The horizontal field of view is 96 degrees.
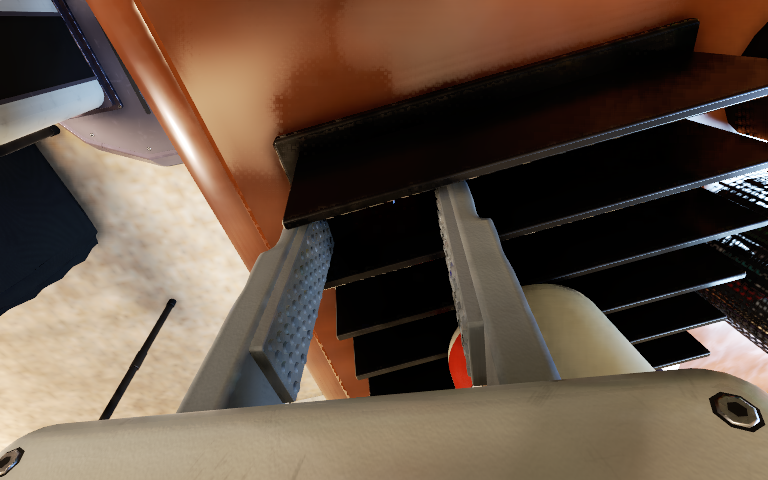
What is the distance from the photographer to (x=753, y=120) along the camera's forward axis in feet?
0.576

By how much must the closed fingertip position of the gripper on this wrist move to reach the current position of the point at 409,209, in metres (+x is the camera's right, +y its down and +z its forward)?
(0.012, 0.003, 0.013)

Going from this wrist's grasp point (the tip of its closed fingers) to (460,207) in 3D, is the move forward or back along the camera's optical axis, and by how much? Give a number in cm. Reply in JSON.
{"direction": "back", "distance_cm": 3.9}

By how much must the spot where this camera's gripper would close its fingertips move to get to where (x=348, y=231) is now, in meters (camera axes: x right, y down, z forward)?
(-0.015, 0.013, 0.010)

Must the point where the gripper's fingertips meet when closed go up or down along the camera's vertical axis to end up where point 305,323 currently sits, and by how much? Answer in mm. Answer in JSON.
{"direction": "down", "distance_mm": 41}

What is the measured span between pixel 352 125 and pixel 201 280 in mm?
1310

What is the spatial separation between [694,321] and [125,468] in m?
0.229

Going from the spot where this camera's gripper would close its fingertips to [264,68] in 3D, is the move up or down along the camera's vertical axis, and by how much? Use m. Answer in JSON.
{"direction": "up", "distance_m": 0.057}

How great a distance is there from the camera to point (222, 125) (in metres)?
0.159

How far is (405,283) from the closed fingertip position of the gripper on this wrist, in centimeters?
4.2

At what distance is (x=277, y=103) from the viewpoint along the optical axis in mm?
157

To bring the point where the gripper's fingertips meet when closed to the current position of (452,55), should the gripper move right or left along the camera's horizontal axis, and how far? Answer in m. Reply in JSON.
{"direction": "right", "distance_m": 0.031}

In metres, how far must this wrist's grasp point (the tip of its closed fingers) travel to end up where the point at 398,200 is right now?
0.024

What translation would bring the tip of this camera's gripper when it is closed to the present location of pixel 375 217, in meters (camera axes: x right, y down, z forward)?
(-0.003, 0.006, 0.015)

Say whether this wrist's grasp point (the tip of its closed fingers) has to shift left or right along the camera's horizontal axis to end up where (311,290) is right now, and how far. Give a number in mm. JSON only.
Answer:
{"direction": "left", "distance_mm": 22}

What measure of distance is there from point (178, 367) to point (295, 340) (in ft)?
5.684

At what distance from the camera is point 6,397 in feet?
4.816

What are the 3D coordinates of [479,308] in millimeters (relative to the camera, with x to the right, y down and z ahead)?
(20, 14, 73)

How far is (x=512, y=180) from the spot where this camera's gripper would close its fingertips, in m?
0.061

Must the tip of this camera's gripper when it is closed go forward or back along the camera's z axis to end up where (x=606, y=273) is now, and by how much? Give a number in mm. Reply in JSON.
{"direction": "forward", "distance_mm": 30}
